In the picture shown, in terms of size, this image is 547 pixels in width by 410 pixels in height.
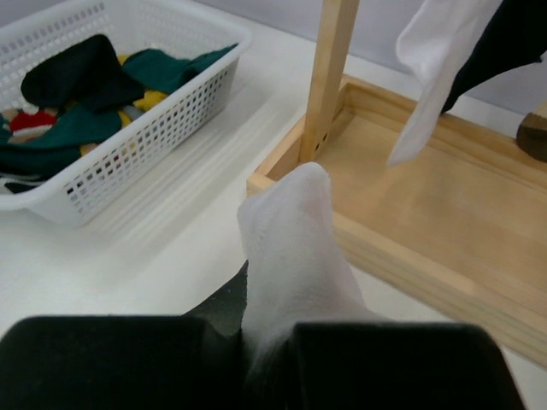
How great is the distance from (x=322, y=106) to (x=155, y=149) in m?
0.197

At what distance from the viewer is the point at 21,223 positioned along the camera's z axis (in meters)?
0.367

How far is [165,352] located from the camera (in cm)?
3.2

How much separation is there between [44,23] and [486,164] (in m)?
0.604

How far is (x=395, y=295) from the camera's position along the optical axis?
0.333 meters

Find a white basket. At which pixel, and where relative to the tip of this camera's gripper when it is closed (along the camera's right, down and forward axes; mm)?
[127, 171], offset (-156, -60, 216)

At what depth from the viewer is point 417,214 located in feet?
1.273

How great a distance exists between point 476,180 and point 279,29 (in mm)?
474

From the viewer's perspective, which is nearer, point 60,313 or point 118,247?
point 60,313

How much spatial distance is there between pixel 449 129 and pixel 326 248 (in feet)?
1.340

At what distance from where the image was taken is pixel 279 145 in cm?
38.0

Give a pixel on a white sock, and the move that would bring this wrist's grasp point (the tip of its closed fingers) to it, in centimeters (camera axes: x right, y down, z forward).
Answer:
(291, 256), offset (0.9, -0.7, -5.7)

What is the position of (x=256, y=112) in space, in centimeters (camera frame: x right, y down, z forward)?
(-2.4, -14.0, 49.2)

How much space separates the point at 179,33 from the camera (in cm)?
48.0

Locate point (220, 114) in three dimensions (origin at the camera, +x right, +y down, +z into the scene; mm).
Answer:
(-77, -137, 488)

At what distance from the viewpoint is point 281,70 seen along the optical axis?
558 mm

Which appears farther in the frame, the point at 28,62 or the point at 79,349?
the point at 28,62

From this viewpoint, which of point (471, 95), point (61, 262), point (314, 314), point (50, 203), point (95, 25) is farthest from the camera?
point (471, 95)

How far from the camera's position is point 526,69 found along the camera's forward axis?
0.488 m
